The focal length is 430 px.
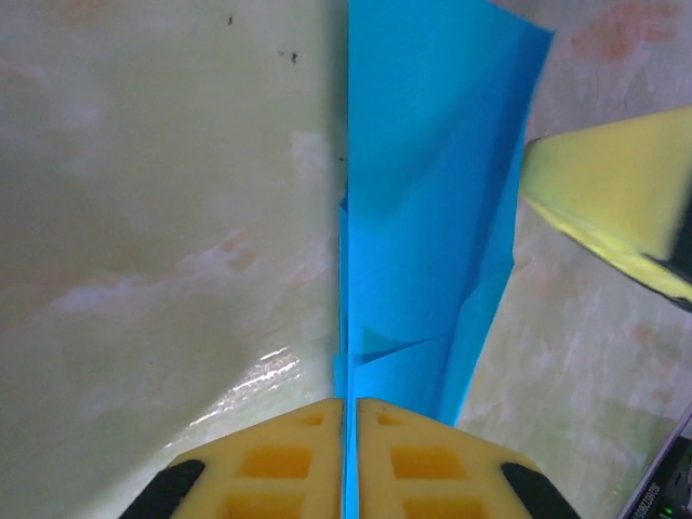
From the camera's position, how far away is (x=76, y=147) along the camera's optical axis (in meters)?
0.078

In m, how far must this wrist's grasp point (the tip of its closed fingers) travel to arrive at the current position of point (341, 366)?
0.027

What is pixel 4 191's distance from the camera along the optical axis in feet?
0.238

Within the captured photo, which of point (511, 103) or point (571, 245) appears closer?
point (511, 103)

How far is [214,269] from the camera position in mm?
97

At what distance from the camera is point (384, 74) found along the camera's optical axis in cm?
11.4

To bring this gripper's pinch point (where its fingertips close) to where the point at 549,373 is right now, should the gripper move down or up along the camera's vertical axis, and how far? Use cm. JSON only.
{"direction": "down", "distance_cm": 2.7}

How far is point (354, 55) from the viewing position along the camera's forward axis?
0.113 m

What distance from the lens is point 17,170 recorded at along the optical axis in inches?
2.89

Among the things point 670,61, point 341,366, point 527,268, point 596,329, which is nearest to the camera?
point 341,366

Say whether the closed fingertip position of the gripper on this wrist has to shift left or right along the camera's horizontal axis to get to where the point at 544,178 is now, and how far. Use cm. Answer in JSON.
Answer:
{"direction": "right", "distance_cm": 5.3}

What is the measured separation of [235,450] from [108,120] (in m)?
0.065

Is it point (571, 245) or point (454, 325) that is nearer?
point (454, 325)

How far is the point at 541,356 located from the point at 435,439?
15.3 cm

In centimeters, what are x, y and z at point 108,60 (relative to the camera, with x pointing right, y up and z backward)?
(-4.5, 3.8, -8.0)

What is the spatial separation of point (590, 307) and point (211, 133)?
222mm

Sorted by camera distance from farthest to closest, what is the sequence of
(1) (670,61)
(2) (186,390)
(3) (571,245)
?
(1) (670,61), (3) (571,245), (2) (186,390)

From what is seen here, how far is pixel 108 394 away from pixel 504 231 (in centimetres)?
13.0

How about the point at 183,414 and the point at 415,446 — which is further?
the point at 183,414

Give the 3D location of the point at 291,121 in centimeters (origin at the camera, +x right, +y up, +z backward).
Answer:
(-1.4, 3.4, -10.6)

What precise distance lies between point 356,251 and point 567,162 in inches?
2.37

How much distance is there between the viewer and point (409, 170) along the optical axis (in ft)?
0.397

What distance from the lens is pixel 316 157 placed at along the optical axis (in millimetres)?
111

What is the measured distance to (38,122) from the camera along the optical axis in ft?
0.244

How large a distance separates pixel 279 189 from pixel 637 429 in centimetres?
34.1

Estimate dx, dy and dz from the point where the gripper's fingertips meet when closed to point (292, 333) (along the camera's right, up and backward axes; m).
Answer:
(-0.015, 0.010, -0.018)

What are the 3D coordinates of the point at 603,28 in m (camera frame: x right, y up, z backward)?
(0.126, 0.113, -0.205)
